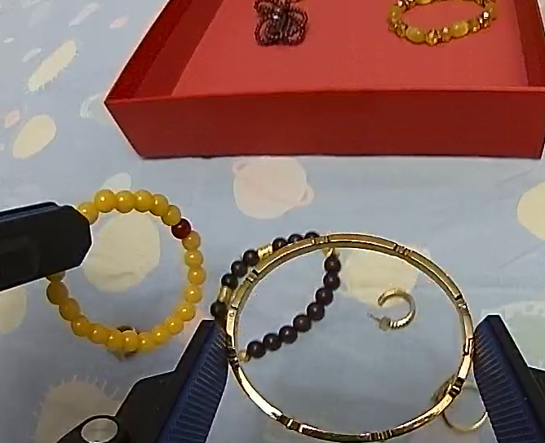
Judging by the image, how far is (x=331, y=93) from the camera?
0.230 m

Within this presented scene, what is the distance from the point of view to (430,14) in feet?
1.041

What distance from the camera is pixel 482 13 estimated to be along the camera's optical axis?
0.958ft

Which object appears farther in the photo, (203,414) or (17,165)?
(17,165)

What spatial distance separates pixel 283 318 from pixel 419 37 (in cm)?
19.7

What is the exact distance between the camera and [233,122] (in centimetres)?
26.5

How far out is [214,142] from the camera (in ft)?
0.928

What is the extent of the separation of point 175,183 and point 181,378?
0.682 ft

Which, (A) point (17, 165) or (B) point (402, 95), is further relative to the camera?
(A) point (17, 165)

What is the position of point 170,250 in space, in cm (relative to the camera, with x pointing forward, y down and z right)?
(27.0, 1.5, -5.6)

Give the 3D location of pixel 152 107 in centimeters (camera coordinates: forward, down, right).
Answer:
(26.9, -6.2, -6.7)

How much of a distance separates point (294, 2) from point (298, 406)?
297 mm

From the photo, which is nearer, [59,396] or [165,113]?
[59,396]

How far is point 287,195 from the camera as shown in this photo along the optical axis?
266 millimetres

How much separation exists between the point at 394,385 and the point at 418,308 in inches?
1.42

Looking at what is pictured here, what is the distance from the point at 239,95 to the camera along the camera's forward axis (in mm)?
245

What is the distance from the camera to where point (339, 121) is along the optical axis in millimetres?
245
